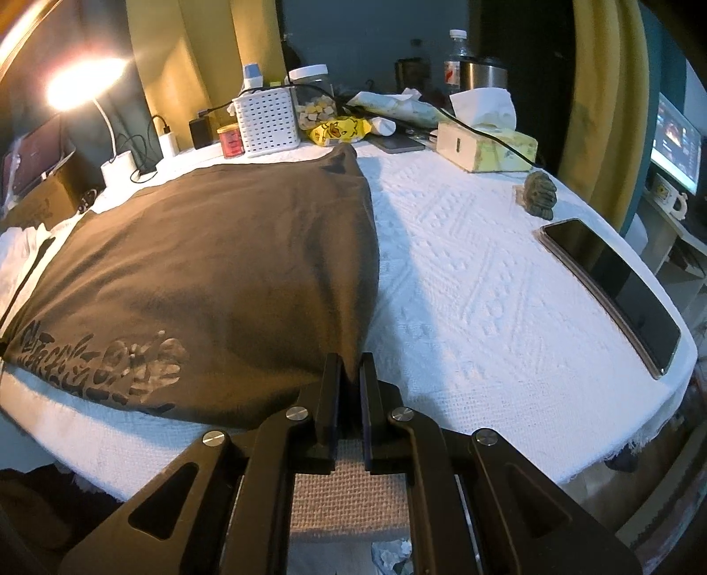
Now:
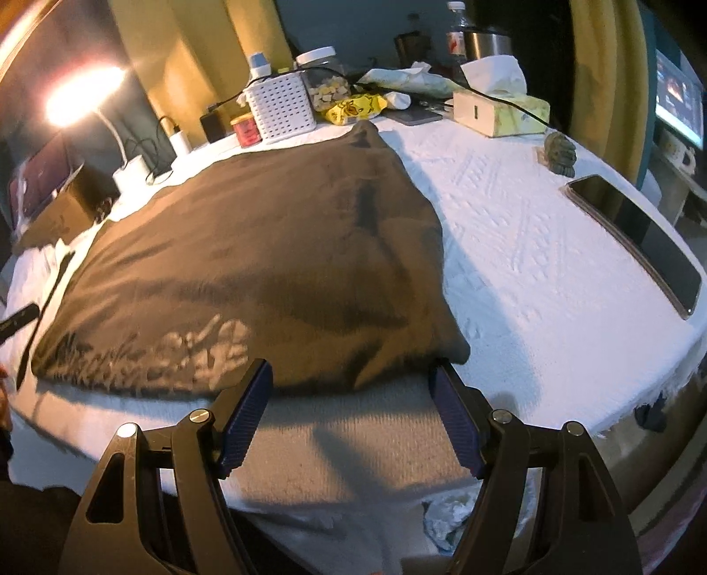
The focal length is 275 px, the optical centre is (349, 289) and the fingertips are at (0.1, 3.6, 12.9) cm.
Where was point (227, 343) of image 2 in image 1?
[164, 361]
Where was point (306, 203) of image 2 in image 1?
[264, 226]
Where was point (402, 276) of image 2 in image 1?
[333, 318]
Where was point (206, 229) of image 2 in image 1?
[170, 239]
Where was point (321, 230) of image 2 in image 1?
[269, 258]
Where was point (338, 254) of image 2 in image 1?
[278, 286]
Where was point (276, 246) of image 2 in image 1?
[226, 268]
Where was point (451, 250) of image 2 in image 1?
[396, 294]
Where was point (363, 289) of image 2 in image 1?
[294, 328]
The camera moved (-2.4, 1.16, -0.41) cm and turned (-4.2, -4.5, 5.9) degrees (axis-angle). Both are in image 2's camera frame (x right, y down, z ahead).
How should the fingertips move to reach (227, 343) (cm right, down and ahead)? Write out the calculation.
Same point in image 1: (164, 361)
Lens distortion: too large to triangulate
Depth by eye ~ 14.9 cm
Right of the camera ~ -7.2 cm
Down from the camera ~ 3.2 cm
Offset = (right, down, depth) - fingertips = (-7.2, 3.2, 14.9) - (0.1, 3.6, 12.9) = (-7.3, -0.4, 2.0) cm
Between the fingers? no
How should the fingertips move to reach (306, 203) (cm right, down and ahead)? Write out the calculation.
Same point in image 1: (264, 226)
Lens distortion: too large to triangulate
Depth by eye ~ 21.5 cm
Right of the camera ~ -3.6 cm
Down from the camera ~ -7.0 cm
Offset = (right, down, depth) - fingertips = (-3.6, -7.0, 21.5) - (0.1, 3.6, 12.9) = (-3.7, -10.6, 8.6) cm
Between the fingers? no
